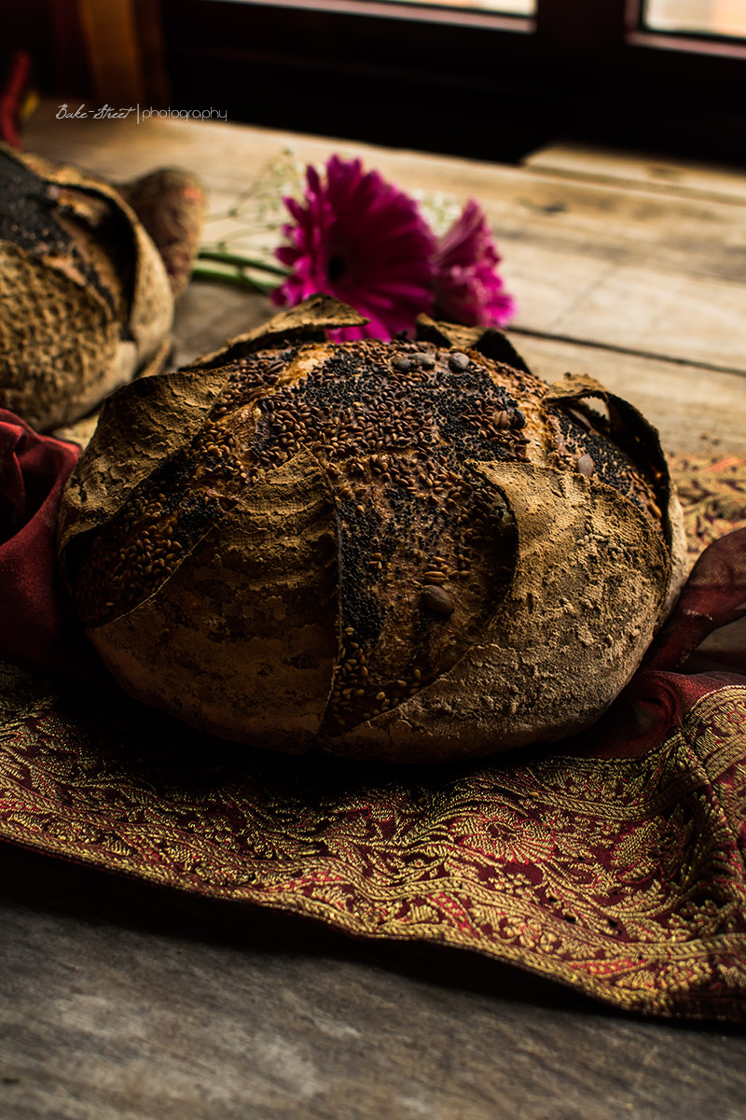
- length estimate for the round rustic bread loaf at column 373, row 543: 21.3 cm.
- the round rustic bread loaf at column 373, row 543 → the green flower stem at column 241, row 261 length: 41.1 cm.
- farther from camera (the round rustic bread loaf at column 373, row 543 vs the pink gerbera flower at column 359, row 247): The pink gerbera flower.
- depth reading for the green flower stem at column 241, row 261: 90.9 cm.
- width of the pink gerbera flower at column 359, row 247: 9.1 cm.
- the green flower stem at column 241, row 261_width: 0.7 cm.
